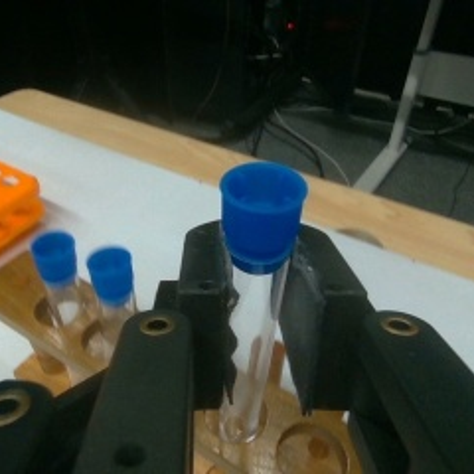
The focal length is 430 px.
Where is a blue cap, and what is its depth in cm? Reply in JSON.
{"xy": [261, 186], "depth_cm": 7.1}
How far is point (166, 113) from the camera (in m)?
1.699
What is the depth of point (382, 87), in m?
2.043
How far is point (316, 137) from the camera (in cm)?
180.5
